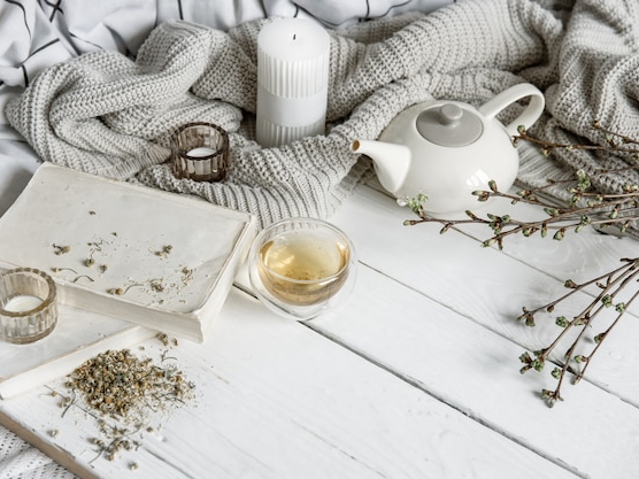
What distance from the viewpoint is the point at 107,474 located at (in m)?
0.69

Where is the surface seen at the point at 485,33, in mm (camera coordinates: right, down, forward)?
(206, -255, 1022)

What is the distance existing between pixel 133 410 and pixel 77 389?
0.06 meters

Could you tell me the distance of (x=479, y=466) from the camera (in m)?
0.71

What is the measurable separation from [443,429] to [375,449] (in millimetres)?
66

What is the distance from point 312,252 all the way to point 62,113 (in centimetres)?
31

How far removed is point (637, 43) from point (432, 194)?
0.37 meters

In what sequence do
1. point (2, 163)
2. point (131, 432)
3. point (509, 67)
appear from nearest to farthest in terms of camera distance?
point (131, 432) → point (2, 163) → point (509, 67)

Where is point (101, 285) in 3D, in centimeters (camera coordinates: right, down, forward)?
(-20, 4, 76)

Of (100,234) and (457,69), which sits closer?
(100,234)

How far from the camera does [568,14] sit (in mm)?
1124

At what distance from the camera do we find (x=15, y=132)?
927 mm

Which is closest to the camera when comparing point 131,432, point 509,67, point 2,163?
point 131,432

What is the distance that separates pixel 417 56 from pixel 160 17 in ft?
1.04

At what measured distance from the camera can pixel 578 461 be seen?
72cm

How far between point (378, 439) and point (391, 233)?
0.26 m

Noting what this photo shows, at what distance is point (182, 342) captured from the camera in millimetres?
783

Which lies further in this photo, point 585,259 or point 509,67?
point 509,67

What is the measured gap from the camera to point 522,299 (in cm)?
85

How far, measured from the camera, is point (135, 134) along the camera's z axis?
37.1 inches

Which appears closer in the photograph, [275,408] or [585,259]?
[275,408]

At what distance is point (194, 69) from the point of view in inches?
37.1

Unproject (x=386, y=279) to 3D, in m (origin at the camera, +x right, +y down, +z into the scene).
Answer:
(0.07, 0.04, 0.86)
